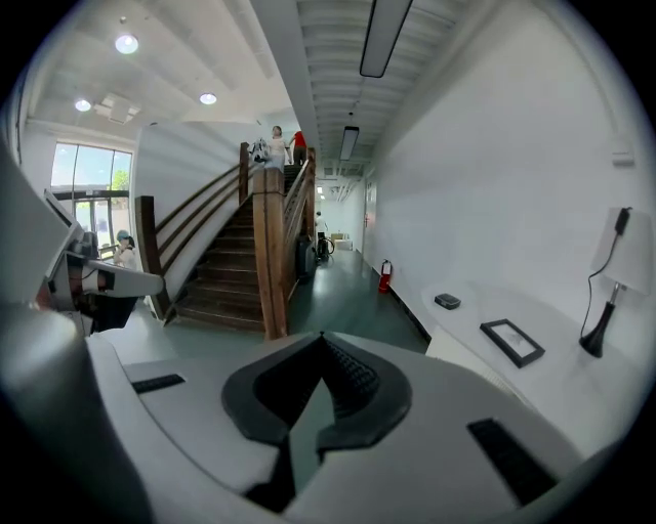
From the camera's viewpoint, the closer of the spot at pixel (249, 180) and the fire extinguisher seen at (386, 273) is the fire extinguisher seen at (386, 273).
Along the optical axis, the spot at pixel (247, 166) is offset behind the spot at pixel (212, 305) by 1.44 m.
The spot at pixel (317, 123) appears at a camera distance of 2.16 m.
The depth of the spot at pixel (404, 155) is 1.64 m.
The distance between the camera and the spot at pixel (321, 153) comes out to 3.40 m.
The image puts the spot at pixel (403, 270) at a depth of 1.79 m.
The spot at pixel (321, 153) and the fire extinguisher seen at (386, 273) sit about 3.26 m from each other.
